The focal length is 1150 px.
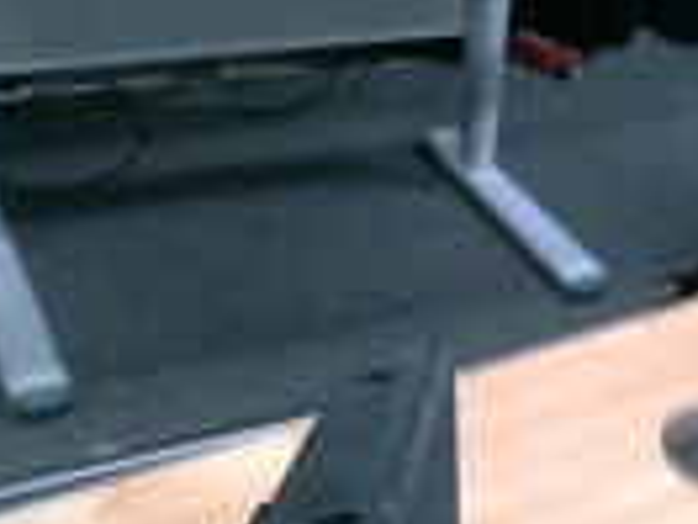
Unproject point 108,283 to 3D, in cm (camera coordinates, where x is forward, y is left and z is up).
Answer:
(161.1, 30.9, -3.2)

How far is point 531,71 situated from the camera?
7.525ft

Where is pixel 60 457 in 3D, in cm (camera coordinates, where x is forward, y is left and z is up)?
(132.2, 30.9, -21.8)

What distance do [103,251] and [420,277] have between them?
43.5 centimetres

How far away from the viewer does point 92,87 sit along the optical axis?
207.1cm

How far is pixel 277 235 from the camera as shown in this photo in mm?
1727

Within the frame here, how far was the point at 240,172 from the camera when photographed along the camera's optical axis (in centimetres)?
188.1

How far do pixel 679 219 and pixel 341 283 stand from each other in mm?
600

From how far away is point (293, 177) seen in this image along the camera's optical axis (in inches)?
73.54

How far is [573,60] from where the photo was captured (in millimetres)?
2308

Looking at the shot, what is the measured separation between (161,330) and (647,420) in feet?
3.717

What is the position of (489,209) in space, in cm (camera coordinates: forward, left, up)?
(178.8, -22.1, 8.1)

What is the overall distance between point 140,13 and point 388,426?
1563 millimetres

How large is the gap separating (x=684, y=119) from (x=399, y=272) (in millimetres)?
824

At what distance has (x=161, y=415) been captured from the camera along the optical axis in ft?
4.549

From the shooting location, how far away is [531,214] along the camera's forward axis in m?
1.743

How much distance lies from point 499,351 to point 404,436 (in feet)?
4.722

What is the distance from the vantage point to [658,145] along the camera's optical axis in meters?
2.062
